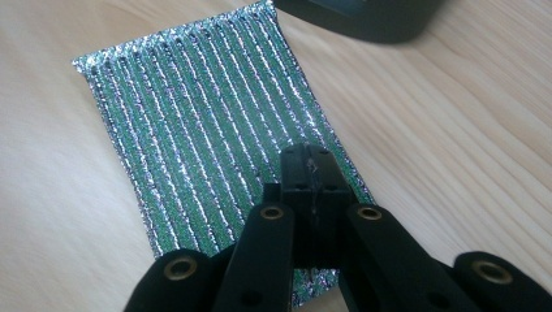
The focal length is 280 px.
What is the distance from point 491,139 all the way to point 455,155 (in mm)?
23

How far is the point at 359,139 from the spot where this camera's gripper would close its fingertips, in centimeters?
4.3

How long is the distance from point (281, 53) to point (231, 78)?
33 millimetres

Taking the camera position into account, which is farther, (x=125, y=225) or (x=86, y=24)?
(x=86, y=24)

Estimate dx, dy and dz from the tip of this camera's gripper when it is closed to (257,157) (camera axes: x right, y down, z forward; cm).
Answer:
(-1.6, -0.6, 0.0)

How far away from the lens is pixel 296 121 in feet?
0.401

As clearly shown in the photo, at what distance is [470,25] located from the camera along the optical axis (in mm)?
165

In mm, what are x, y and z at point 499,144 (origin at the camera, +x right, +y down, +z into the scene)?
(114, -5, 143)

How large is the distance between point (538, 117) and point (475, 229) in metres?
0.075

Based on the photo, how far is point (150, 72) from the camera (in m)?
0.123

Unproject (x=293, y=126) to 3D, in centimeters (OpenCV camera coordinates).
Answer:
(0.8, -1.2, 12.1)

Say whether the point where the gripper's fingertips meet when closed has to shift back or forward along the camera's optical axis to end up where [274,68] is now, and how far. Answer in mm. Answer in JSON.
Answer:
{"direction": "forward", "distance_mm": 20}

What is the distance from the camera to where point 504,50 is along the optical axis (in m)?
0.161

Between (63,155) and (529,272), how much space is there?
8.40 inches

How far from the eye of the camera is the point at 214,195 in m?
0.103

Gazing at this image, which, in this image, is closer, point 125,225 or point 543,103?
point 125,225

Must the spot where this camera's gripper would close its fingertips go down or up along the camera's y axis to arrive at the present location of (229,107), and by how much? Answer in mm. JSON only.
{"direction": "up", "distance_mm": 27}

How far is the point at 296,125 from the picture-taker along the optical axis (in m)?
0.121

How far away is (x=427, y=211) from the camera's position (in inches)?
5.11

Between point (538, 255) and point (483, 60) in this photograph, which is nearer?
point (538, 255)

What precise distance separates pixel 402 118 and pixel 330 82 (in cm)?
4.1

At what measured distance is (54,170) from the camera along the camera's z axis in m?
0.121

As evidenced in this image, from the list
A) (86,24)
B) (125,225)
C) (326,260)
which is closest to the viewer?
(326,260)

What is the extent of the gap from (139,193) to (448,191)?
141 mm

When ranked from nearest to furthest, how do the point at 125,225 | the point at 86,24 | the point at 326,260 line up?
the point at 326,260 → the point at 125,225 → the point at 86,24

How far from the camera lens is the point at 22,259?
110 millimetres

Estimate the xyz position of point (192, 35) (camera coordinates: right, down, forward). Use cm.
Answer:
(-4.0, -5.7, 13.5)
